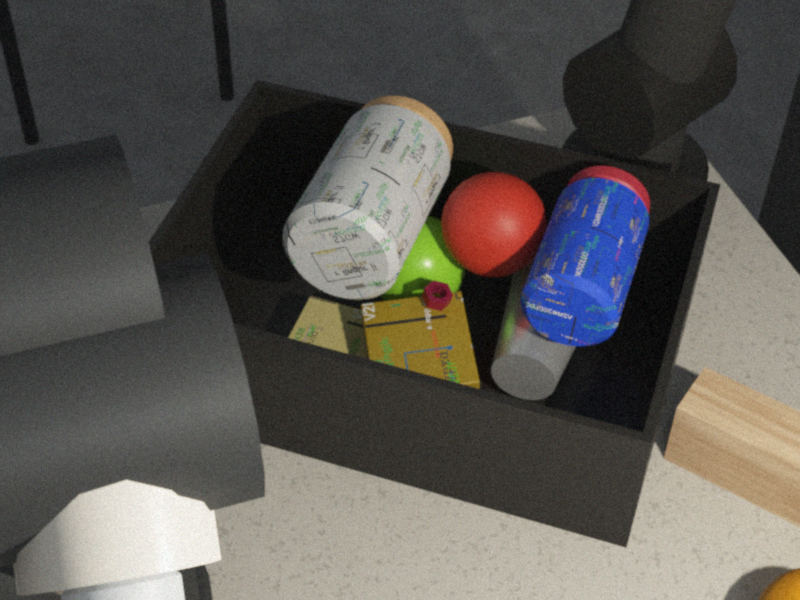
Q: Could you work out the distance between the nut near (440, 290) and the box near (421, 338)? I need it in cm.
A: About 4.2 cm
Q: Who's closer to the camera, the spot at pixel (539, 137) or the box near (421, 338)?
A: The box near (421, 338)
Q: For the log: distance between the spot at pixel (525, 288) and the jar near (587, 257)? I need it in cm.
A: About 4.9 cm
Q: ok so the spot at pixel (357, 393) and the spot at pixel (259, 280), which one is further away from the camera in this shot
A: The spot at pixel (259, 280)
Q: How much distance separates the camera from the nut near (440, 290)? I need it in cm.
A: About 103.2 cm
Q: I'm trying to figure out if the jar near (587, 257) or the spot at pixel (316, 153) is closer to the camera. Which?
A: The jar near (587, 257)
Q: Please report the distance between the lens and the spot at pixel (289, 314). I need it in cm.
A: About 110.2 cm
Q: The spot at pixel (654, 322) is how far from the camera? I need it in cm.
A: About 110.1 cm
